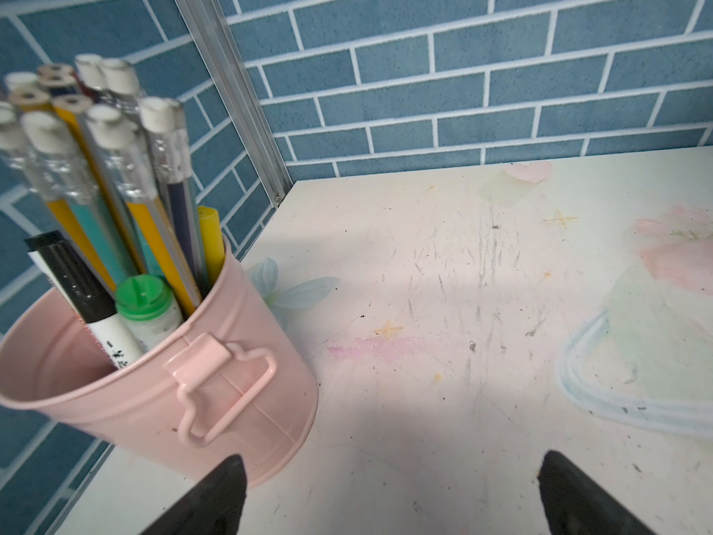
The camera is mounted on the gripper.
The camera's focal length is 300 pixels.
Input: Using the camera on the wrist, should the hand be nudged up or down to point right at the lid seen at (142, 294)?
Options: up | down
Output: up
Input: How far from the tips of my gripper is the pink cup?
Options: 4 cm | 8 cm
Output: 8 cm
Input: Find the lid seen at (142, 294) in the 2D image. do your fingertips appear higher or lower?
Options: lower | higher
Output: lower
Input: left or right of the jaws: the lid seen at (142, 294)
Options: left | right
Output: left
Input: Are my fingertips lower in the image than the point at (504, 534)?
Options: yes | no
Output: no
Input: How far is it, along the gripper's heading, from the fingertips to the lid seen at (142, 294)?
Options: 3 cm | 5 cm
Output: 3 cm
